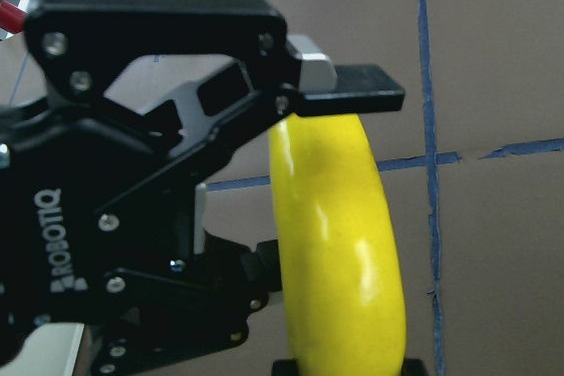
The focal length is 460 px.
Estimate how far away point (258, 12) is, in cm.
11.7
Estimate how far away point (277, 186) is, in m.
0.150
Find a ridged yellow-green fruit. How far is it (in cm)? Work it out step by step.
Position in the image: (338, 254)
Edge pixels: (280, 254), (394, 241)
Span in the image = sqrt((394 - 280)^2 + (254 - 241)^2) = 115 px
Actual span: about 3.5 cm
Distance = focal length * actual span / span in the image = 460 * 3.5 / 115 = 14.0 cm
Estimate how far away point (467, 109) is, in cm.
40.6
